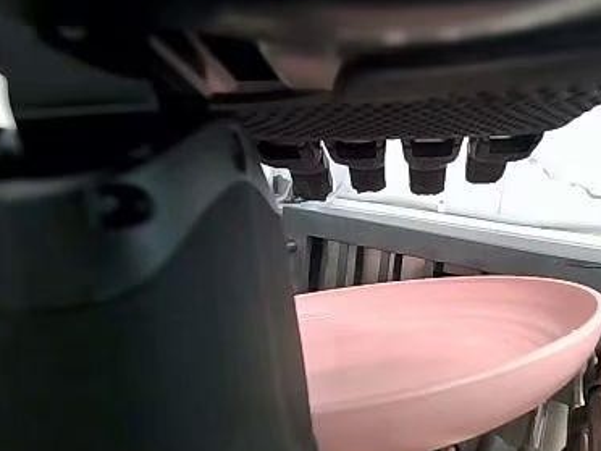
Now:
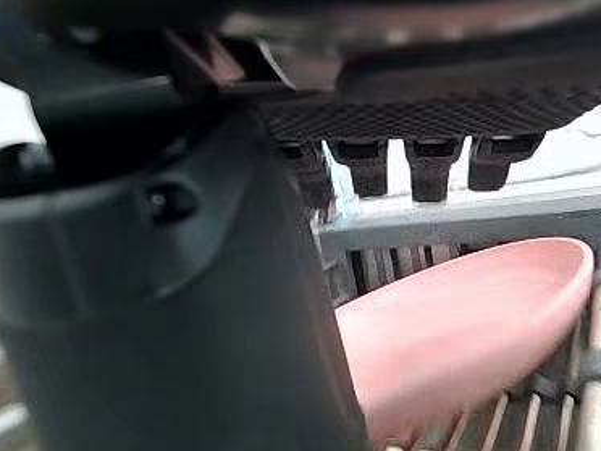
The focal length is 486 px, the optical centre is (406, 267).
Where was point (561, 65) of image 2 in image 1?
on the gripper
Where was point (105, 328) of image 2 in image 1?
on the gripper
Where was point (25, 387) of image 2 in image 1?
on the gripper
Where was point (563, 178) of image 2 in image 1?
[555, 230]
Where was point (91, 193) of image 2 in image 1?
on the gripper
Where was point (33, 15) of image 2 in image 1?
on the gripper
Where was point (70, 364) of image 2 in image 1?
on the gripper
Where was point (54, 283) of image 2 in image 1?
on the gripper
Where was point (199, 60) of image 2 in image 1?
on the gripper
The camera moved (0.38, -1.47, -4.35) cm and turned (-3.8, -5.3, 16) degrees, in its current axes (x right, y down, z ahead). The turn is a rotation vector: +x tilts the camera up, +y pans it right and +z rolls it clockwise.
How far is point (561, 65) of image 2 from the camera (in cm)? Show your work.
Match in image 1: it moves with the camera, so can't triangulate
Depth ~ 5.7 cm
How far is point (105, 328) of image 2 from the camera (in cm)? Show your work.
Match in image 1: it moves with the camera, so can't triangulate
Depth ~ 4.8 cm
